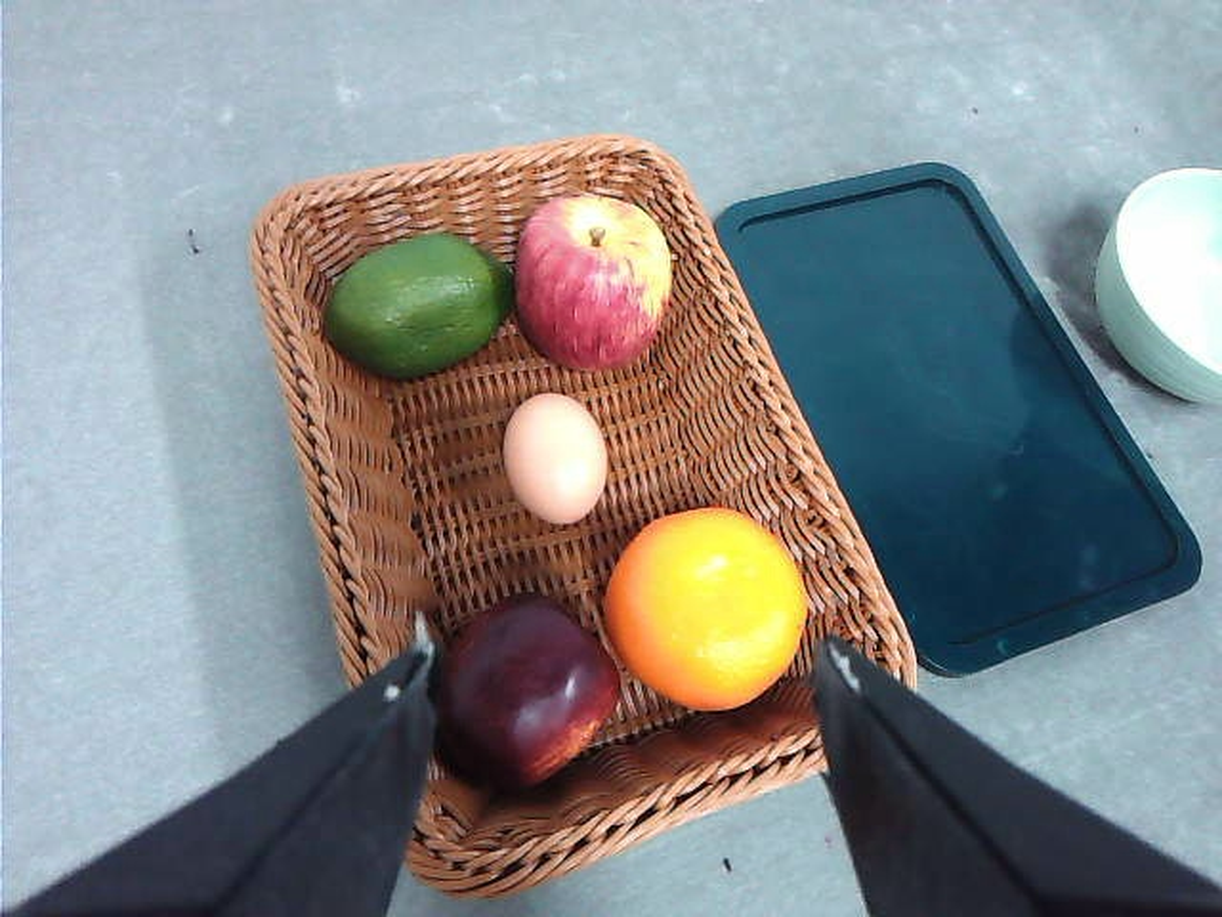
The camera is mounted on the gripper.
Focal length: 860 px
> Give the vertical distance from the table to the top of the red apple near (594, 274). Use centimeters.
The top of the red apple near (594, 274) is 8.2cm above the table.
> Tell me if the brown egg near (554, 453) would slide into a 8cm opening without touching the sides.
yes
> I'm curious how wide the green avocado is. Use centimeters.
The green avocado is approximately 6.3cm in width.
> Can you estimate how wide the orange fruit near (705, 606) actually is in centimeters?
Edge to edge, the orange fruit near (705, 606) spans 7.4cm.
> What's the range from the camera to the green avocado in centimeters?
The estimated depth of the green avocado from the camera is 36.7cm.
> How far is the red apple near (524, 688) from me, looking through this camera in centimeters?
The camera is separated from the red apple near (524, 688) by 29.6cm.
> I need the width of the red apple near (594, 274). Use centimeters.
The physical width of the red apple near (594, 274) comes out to 6.8cm.
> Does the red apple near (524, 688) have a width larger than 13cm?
no
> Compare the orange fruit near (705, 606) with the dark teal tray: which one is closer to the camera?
In this photo, of the orange fruit near (705, 606) and the dark teal tray, the one closer to the camera is the orange fruit.
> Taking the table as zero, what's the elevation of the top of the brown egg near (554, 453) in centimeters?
Measured up from the table, the highest point of the brown egg near (554, 453) is at 5.0cm.
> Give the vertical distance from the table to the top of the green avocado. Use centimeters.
The top of the green avocado is 6.8cm above the table.
